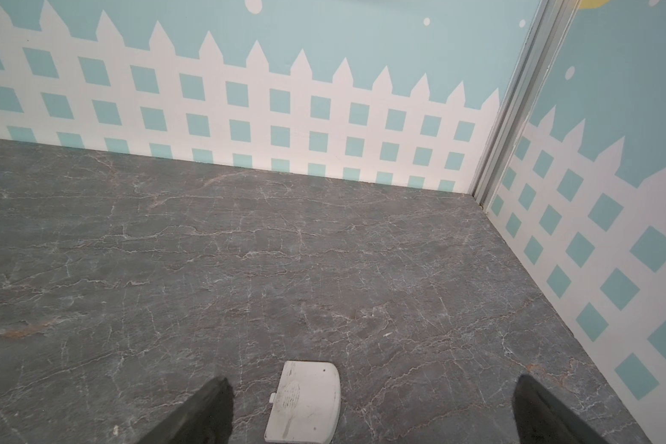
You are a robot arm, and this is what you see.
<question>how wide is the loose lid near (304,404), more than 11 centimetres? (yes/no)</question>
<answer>No.</answer>
